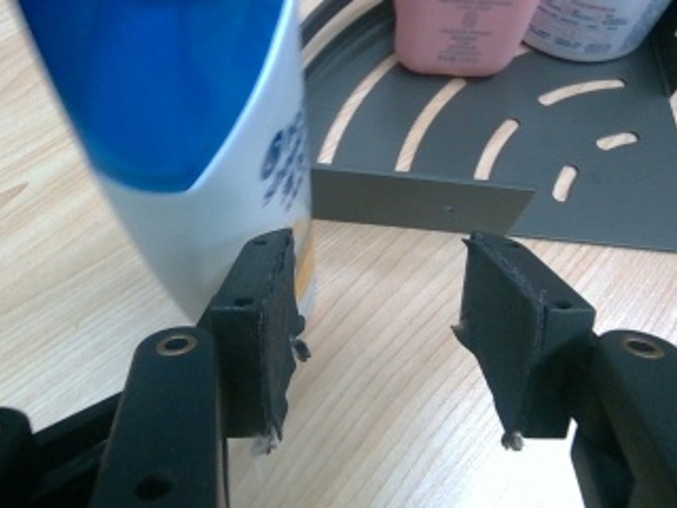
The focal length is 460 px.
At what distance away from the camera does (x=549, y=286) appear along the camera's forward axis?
0.081 meters

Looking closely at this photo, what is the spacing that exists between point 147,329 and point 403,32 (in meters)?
0.196

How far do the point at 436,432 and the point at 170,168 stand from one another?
0.152 meters

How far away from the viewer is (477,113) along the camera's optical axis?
256mm

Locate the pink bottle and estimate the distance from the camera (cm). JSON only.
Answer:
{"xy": [464, 32], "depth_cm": 23.4}

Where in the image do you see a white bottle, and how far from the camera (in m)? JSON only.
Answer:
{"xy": [195, 138], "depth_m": 0.075}

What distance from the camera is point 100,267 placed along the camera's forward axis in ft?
0.697

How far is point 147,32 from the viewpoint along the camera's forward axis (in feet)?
0.205

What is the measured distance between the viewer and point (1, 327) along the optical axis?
0.653 ft

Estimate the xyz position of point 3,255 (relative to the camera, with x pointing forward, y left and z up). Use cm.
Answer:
(21.4, 15.8, -0.1)

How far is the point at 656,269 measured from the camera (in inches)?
8.50

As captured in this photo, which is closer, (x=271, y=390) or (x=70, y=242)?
(x=271, y=390)

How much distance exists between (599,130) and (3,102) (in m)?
0.334

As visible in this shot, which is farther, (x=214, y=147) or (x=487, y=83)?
(x=487, y=83)

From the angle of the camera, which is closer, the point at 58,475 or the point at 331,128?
the point at 58,475

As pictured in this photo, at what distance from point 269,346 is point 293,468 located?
0.118 meters

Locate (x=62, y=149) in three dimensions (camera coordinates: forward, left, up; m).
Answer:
(0.243, 0.147, 0.056)

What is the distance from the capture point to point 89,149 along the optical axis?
76 millimetres

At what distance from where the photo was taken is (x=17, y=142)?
0.801ft
